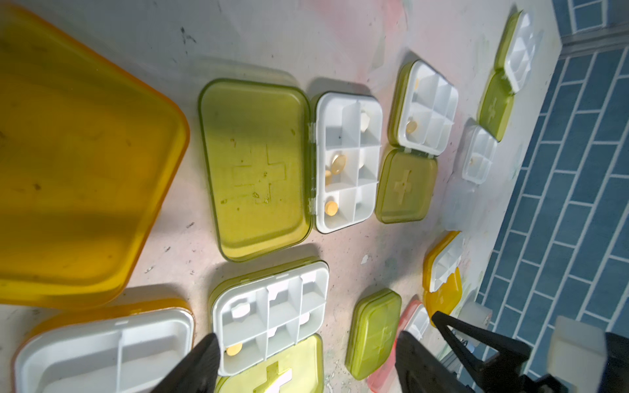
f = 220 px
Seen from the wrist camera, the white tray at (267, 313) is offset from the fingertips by 0.03m to the left.
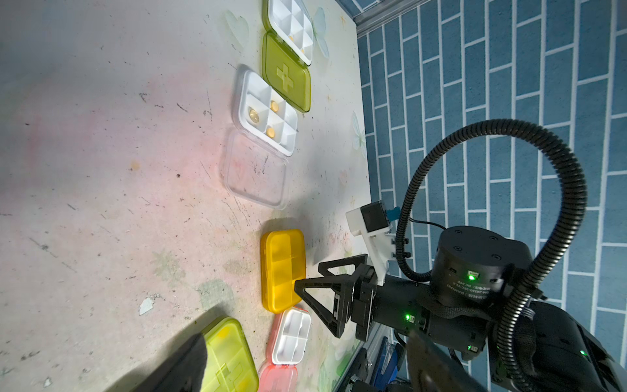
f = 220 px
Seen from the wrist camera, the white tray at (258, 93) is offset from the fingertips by 0.06m to the left.
